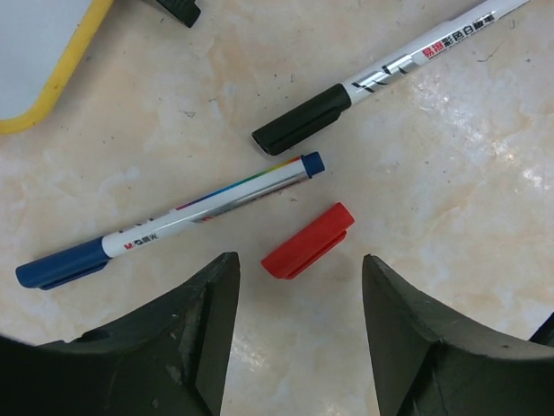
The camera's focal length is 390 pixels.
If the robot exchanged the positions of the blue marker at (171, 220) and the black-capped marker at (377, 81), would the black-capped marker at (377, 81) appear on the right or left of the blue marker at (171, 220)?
Left
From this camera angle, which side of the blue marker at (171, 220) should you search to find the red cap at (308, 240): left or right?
Right
